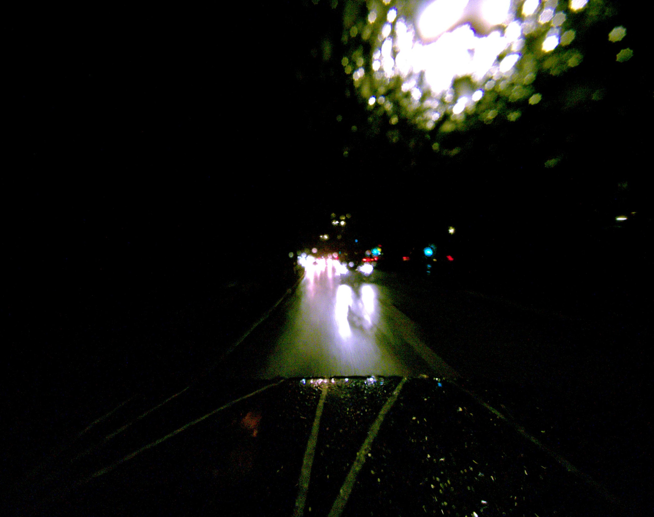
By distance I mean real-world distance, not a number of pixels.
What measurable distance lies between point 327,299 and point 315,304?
3.13ft

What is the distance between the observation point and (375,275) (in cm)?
1819

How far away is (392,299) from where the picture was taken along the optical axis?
864cm

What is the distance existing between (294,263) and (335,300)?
15.3m

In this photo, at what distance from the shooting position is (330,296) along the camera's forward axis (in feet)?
31.3

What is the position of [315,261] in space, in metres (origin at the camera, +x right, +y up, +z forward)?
(-2.49, -0.07, 45.46)

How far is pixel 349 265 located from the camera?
48.9 feet

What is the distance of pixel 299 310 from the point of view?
7337 mm

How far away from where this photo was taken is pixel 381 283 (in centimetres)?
1337

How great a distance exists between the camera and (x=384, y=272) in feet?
67.2

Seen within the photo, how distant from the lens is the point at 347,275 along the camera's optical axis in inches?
590

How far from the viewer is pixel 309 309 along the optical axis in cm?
741

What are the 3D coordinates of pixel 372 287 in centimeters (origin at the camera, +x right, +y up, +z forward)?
(231, -140, 1195)

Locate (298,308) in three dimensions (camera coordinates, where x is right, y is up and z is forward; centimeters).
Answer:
(-98, -156, 752)
